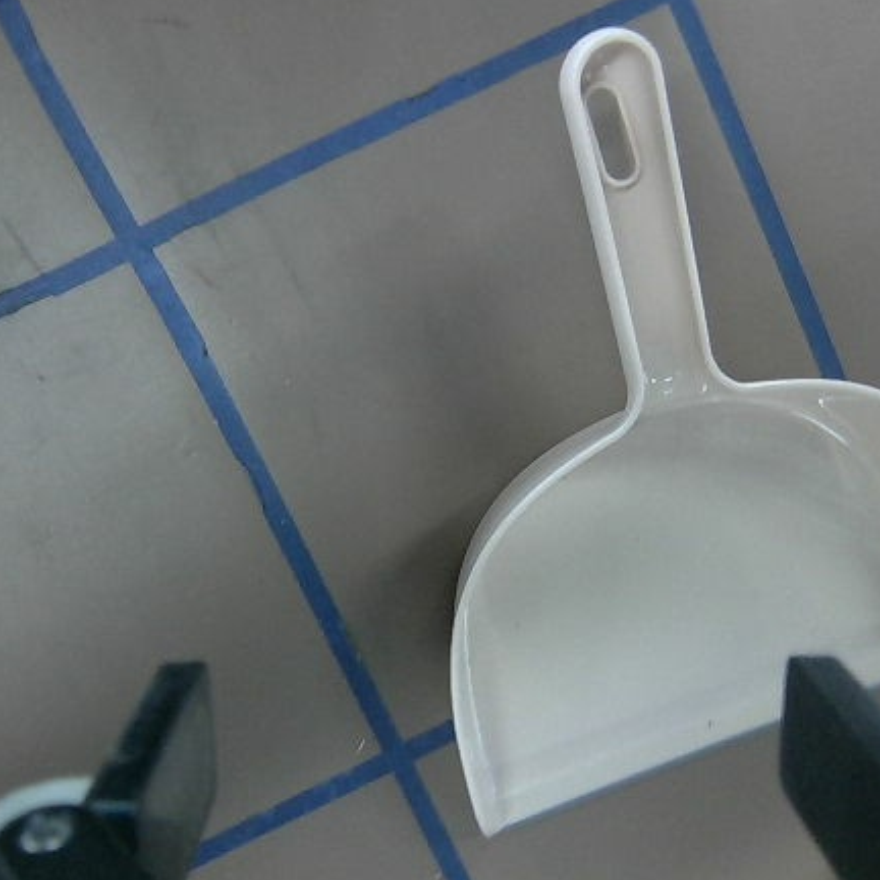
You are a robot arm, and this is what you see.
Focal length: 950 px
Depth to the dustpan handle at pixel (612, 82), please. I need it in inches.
14.0in
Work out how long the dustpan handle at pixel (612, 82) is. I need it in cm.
14.1cm
